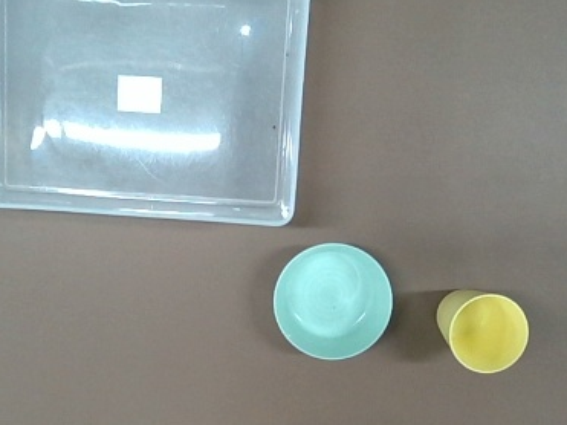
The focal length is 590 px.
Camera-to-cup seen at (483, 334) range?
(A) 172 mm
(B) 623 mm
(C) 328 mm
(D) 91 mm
(B)
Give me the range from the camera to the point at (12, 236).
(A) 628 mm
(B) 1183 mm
(A)
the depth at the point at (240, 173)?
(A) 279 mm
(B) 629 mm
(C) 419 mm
(B)
